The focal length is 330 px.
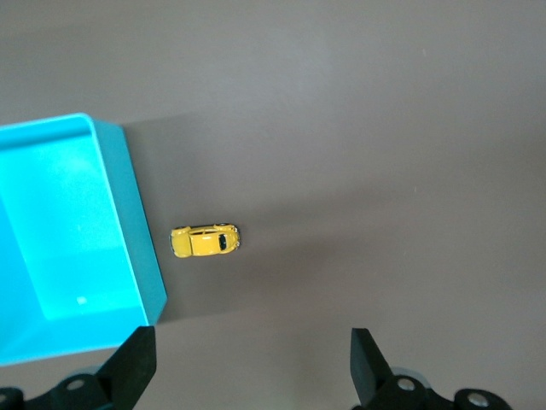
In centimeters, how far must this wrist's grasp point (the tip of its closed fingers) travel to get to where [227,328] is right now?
44.7

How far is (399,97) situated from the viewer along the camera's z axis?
49.2 cm

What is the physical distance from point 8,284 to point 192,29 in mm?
482

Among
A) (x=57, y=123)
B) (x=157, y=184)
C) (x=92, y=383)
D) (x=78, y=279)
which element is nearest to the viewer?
(x=92, y=383)

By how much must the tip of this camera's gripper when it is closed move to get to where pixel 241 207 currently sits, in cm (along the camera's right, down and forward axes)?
(-4.5, -6.5, 36.8)

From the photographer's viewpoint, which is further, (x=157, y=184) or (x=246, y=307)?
(x=246, y=307)

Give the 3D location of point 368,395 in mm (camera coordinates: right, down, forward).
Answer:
(34, 68, 119)

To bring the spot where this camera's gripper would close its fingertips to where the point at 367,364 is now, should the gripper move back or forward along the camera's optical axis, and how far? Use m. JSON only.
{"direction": "back", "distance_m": 0.042}

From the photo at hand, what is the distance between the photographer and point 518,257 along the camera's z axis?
546 millimetres

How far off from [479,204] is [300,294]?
324 mm

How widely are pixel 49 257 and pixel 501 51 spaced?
0.778m

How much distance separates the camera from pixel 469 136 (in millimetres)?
503

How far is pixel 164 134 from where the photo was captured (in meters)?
0.507

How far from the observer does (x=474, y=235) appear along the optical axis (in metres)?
0.538

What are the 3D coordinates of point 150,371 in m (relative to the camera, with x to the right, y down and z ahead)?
(-0.055, 0.072, 0.145)

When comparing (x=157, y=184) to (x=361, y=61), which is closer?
(x=361, y=61)

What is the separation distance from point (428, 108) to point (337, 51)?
0.162m

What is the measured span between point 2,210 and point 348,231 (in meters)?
0.555

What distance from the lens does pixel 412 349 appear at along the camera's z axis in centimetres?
58.6

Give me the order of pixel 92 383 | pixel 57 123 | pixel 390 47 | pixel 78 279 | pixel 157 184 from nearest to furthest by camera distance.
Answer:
pixel 92 383, pixel 57 123, pixel 390 47, pixel 157 184, pixel 78 279

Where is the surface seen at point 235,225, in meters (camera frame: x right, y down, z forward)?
(-0.066, 0.028, 0.539)

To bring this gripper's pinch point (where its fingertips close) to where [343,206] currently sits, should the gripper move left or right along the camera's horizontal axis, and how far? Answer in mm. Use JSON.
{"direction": "right", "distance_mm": 119}

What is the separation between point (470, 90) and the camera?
1.603 feet

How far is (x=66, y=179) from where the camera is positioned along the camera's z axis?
523 millimetres

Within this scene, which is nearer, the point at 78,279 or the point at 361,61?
the point at 361,61

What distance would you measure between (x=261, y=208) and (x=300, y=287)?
151 millimetres

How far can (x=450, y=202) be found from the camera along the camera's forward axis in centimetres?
52.6
